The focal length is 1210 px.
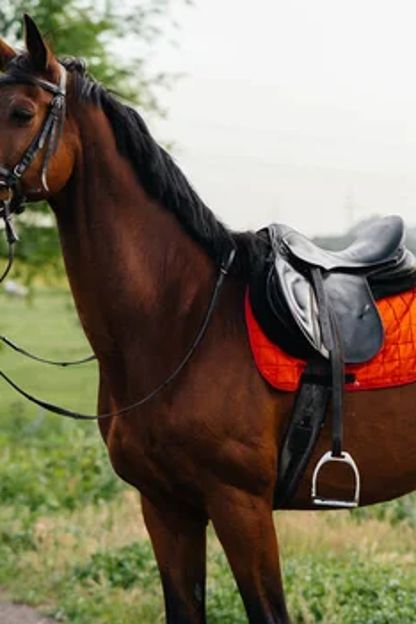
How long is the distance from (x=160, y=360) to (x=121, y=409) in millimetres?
222

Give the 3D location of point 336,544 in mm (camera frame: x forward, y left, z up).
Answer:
(8044, -863, -1558)

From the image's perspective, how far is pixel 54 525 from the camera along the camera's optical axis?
893cm

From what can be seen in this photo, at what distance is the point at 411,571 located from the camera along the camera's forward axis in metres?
7.31

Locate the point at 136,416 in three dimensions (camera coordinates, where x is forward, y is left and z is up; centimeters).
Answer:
(419, 25, -36)

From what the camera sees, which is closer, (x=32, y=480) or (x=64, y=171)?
(x=64, y=171)

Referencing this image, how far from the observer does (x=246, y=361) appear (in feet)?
13.9

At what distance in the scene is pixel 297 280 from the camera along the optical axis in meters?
4.30

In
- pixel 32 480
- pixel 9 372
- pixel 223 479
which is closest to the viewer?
pixel 223 479

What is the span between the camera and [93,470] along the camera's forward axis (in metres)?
10.4

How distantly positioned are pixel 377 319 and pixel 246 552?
3.23 feet

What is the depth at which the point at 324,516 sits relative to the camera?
8.77m

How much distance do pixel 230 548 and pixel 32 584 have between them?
4.18 m

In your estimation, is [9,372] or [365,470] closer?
[365,470]

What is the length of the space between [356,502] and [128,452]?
34.9 inches

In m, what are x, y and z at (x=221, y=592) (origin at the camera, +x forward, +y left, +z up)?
(6.99, -0.08, -1.64)

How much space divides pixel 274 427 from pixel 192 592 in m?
0.73

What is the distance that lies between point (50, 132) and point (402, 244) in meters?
1.46

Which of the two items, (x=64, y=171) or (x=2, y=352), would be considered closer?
(x=64, y=171)

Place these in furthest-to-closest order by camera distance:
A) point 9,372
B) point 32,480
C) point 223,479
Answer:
1. point 9,372
2. point 32,480
3. point 223,479

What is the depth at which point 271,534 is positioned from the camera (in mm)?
4146

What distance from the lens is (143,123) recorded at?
14.1 ft

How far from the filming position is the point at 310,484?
14.3 feet
